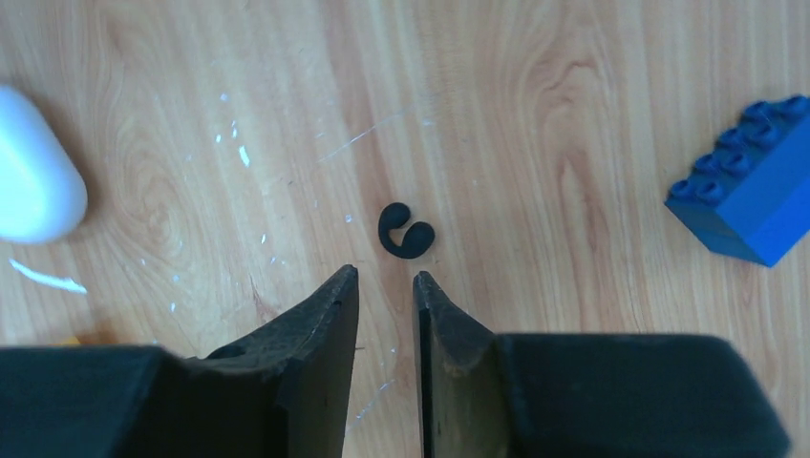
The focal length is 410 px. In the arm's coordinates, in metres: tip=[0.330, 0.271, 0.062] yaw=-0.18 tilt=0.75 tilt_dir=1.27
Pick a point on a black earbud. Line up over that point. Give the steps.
Black earbud: at (420, 236)
Going straight down, the gripper lands at: (379, 252)
Gap right in the picture ≈ 0.018 m
Gap up in the picture ≈ 0.009 m
Picture right, in the arm's axes = (cos(yaw), sin(yaw)) = (cos(-0.18), sin(-0.18)) = (0.984, -0.179)
Picture up, in the arm's axes = (-sin(yaw), cos(yaw)) = (0.179, 0.984)
Move = gap right × picture right + gap up × picture up = 0.018 × (0.984, -0.179) + 0.009 × (0.179, 0.984) = (0.019, 0.006) m
Target = tip + move = (0.330, 0.271) + (0.019, 0.006) = (0.349, 0.277) m
Length of the move = √(0.019² + 0.006²) = 0.01992 m
Lined up to begin with (within 0.02 m)? 0.01992 < 0.02, so yes
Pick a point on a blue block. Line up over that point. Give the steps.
Blue block: at (740, 199)
Going straight down, the gripper lands at: (379, 252)
Gap right in the picture ≈ 0.148 m
Gap up in the picture ≈ 0.024 m
Picture right, in the arm's axes = (cos(yaw), sin(yaw)) = (cos(-0.18), sin(-0.18)) = (0.984, -0.179)
Picture up, in the arm's axes = (-sin(yaw), cos(yaw)) = (0.179, 0.984)
Move = gap right × picture right + gap up × picture up = 0.148 × (0.984, -0.179) + 0.024 × (0.179, 0.984) = (0.150, -0.003) m
Target = tip + move = (0.330, 0.271) + (0.150, -0.003) = (0.480, 0.268) m
Length of the move = √(0.150² + (-0.003)²) = 0.150 m
Lined up to begin with (within 0.02 m)? 0.150 ≥ 0.02, so no
